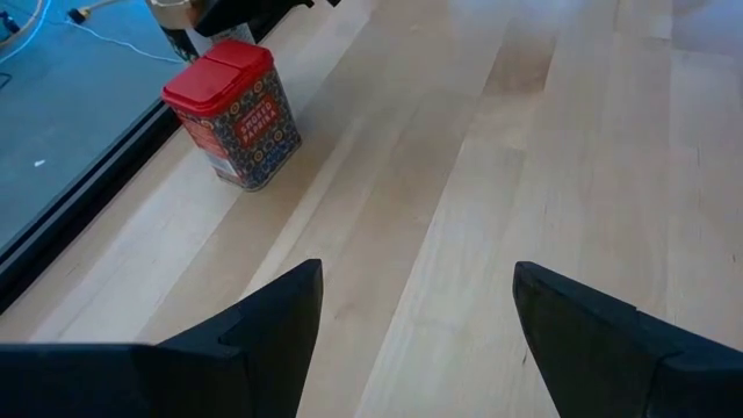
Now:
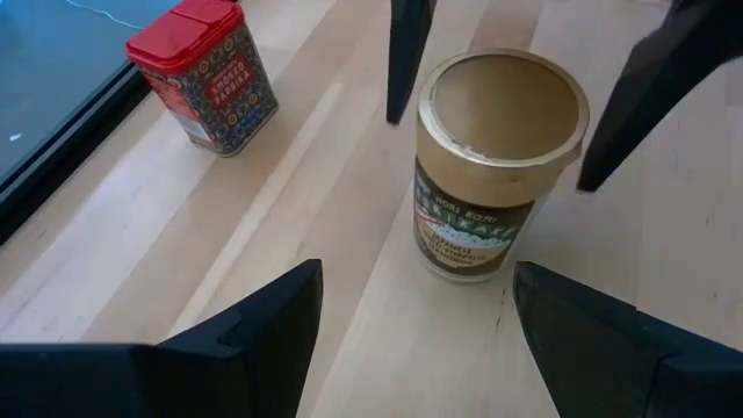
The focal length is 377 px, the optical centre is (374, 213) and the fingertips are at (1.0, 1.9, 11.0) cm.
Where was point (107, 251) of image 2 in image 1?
[136, 285]
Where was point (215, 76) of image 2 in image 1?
[244, 116]
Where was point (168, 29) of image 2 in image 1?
[203, 74]
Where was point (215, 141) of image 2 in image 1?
[242, 176]
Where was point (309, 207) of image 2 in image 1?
[335, 239]
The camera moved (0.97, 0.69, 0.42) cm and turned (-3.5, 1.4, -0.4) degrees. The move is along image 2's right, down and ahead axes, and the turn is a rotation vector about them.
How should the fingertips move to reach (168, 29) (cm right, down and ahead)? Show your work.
Same point in image 1: (203, 74)
Lens distortion: small
Corrected for the turn = (203, 74) rotated by (3.5, -1.4, 0.4) degrees = (188, 44)
Disparity in x = 188 - 168 = 20 px
Pixels from centre = 188 - 374 = -186 px
Depth = (focal length * move right - pixels from centre * move ahead) / disparity = (377 * 0.97 - (-186) * 0.42) / 20 = (365.69 - (-78.12)) / 20 = 443.81 / 20 = 22.2 cm
Right of the camera ≈ -12.3 cm
Down from the camera ≈ -10.9 cm
From the fingertips = (right, down, depth) - fingertips = (-12.3, -10.9, 22.2) - (1.0, 1.9, 11.0) = (-13.3, -12.8, 11.2) cm
Would the fingertips close on that exact spot? no
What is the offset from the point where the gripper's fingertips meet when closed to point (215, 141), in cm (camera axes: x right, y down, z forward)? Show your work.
Same point in image 1: (242, 176)
Lens distortion: small
Corrected for the turn = (242, 176) rotated by (3.5, -1.4, 0.4) degrees = (231, 151)
Disparity in x = 231 - 215 = 16 px
Pixels from centre = 231 - 374 = -143 px
Depth = (focal length * move right - pixels from centre * move ahead) / disparity = (377 * 0.97 - (-143) * 0.42) / 16 = (365.69 - (-60.06)) / 16 = 425.75 / 16 = 26.6 cm
Right of the camera = (x - centre x) * depth / focal length = (215 - 374) * 26.6 / 377 = -11.2 cm
Down from the camera = (y - centre y) * depth / focal length = (141 - 213) * 26.6 / 377 = -5.1 cm
From the fingertips = (right, down, depth) - fingertips = (-11.2, -5.1, 26.6) - (1.0, 1.9, 11.0) = (-12.2, -7.0, 15.6) cm
Would the fingertips close on that exact spot? no
